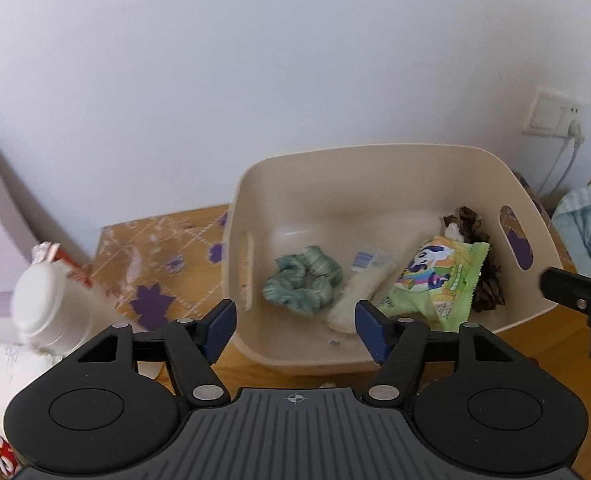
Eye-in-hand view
ok so the spot at pixel (383, 389) and the brown scrunchie at (487, 281), which one is further away from the camera in this shot The brown scrunchie at (487, 281).
Say the depth of the green scrunchie at (303, 281). No need to be exact. 14 in.
Give the depth of the white packet at (363, 289) relative to the camera. No need to be exact. 14 in.
